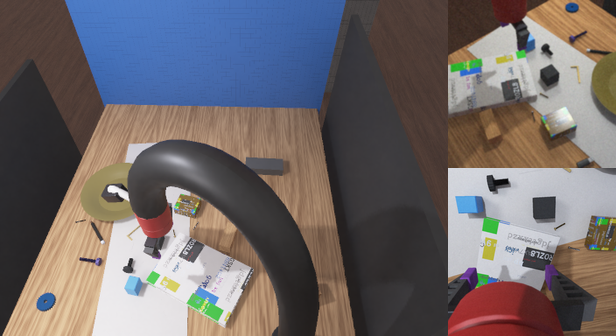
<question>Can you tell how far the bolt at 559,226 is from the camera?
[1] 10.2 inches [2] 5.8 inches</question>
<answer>[1] 10.2 inches</answer>
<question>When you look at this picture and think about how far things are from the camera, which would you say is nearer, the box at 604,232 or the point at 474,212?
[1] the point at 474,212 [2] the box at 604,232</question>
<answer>[1] the point at 474,212</answer>
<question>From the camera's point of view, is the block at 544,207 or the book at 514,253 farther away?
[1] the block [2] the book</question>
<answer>[2] the book</answer>
